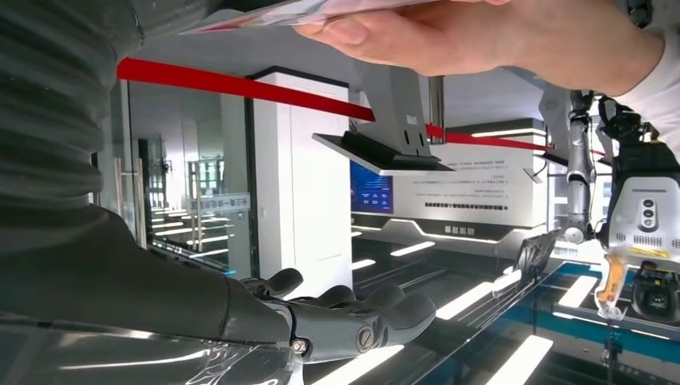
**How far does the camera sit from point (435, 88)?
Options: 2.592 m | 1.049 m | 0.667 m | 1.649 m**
1.649 m

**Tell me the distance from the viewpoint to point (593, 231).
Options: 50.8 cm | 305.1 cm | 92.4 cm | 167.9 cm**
167.9 cm

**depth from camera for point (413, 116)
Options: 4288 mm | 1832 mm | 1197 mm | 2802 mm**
1197 mm

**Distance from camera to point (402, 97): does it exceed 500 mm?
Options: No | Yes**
Yes

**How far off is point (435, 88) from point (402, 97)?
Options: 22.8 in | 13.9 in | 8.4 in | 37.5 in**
22.8 in

